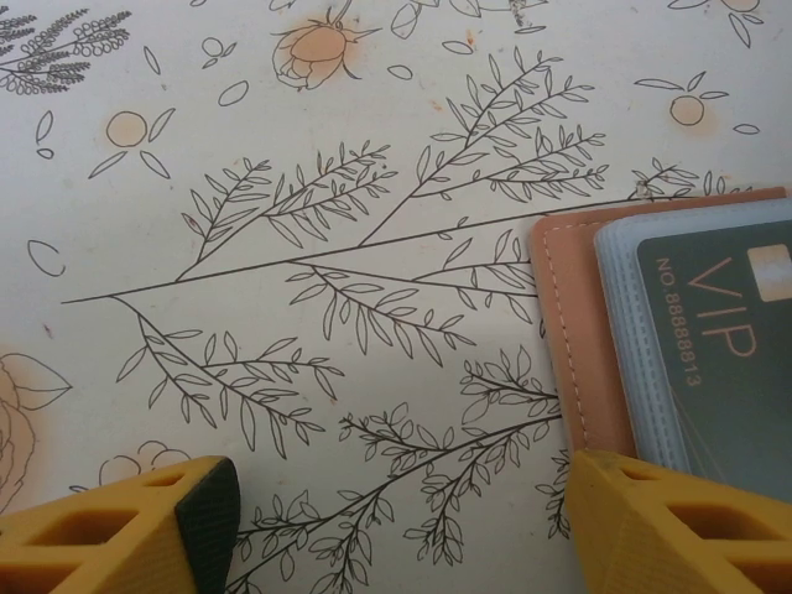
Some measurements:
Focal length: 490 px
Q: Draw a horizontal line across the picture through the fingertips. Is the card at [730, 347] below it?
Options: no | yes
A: no
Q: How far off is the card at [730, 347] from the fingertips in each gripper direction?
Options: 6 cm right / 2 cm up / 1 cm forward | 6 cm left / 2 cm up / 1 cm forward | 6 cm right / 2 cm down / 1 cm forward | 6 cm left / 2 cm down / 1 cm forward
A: 6 cm right / 2 cm up / 1 cm forward
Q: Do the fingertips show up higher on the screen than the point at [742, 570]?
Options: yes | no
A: yes
